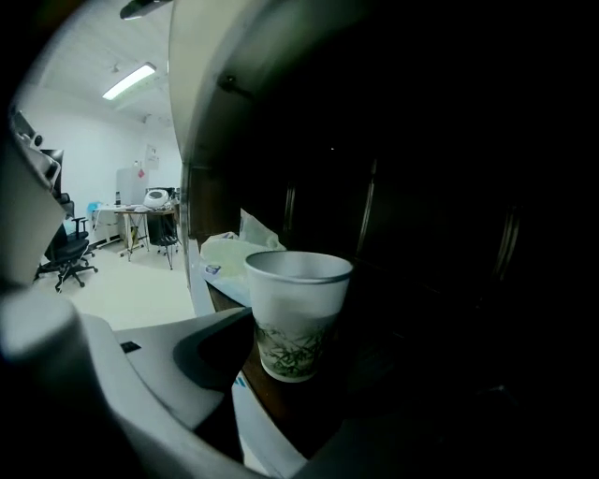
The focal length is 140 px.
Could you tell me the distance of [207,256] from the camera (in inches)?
7.68

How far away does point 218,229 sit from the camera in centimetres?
44.9

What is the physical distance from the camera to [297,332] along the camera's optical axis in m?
0.067

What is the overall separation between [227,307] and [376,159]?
0.446m

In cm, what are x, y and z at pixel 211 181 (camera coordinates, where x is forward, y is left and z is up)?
(39.6, 28.3, 18.8)

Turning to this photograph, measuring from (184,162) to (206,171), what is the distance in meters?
0.077

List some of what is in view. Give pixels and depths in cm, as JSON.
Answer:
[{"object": "white paper cup", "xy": [297, 308], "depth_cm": 6.3}, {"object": "crumpled white plastic bag", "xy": [230, 257], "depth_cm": 18.3}]

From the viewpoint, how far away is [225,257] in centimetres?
18.6

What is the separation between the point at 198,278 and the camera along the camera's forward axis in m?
0.192

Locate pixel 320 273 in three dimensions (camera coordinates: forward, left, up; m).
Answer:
(0.101, -0.016, -0.026)

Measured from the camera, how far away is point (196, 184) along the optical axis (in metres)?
0.369

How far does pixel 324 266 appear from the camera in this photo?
0.328ft

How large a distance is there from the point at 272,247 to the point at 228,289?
78 millimetres

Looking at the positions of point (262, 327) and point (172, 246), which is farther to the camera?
point (172, 246)

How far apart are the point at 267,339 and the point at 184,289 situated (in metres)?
1.663

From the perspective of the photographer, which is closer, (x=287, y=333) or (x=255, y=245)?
(x=287, y=333)

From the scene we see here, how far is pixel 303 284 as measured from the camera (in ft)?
0.201

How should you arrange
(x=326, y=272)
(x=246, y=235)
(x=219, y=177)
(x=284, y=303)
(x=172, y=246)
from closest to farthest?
(x=284, y=303), (x=326, y=272), (x=246, y=235), (x=219, y=177), (x=172, y=246)
